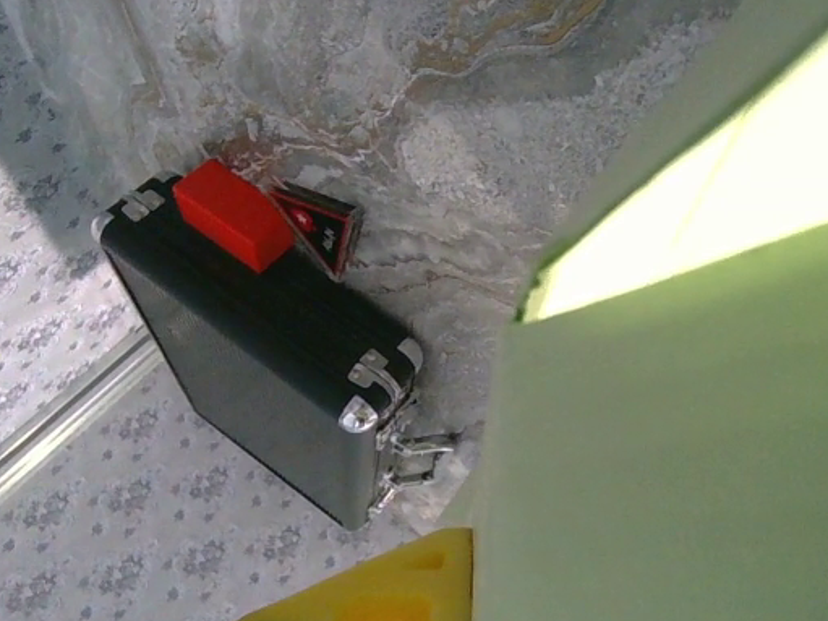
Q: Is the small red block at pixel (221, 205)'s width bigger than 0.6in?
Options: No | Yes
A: Yes
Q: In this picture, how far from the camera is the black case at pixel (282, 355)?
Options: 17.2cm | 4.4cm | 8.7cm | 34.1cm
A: 34.1cm
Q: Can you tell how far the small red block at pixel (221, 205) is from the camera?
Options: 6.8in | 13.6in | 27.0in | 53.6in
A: 13.6in
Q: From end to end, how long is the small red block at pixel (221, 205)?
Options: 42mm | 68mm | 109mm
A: 68mm
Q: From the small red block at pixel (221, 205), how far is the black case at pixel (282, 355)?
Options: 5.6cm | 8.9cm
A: 8.9cm
